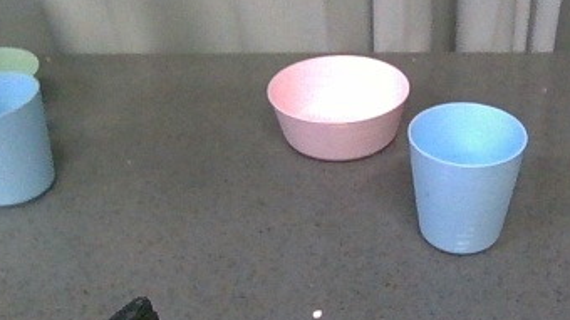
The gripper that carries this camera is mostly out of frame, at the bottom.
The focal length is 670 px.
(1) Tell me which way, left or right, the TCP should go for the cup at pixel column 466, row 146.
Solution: My answer: right.
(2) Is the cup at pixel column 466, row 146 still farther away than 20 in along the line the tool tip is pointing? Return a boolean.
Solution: false
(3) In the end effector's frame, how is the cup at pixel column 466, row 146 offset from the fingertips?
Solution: It's 2.2 in to the right, 6.3 in down and 13.6 in forward in the gripper's frame.
